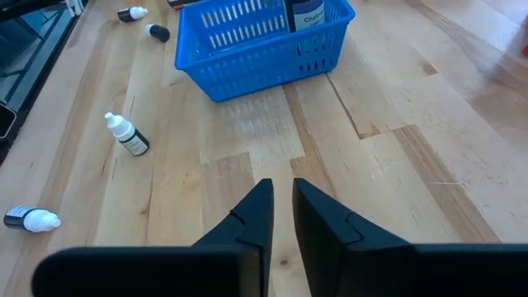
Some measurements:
Horizontal move in the image needed to bring the blue basket @ column 241, row 54 to the white-capped bottle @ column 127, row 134: left.
The white-capped bottle is the target; the vertical direction the blue basket @ column 241, row 54 needs to travel in the image is down.
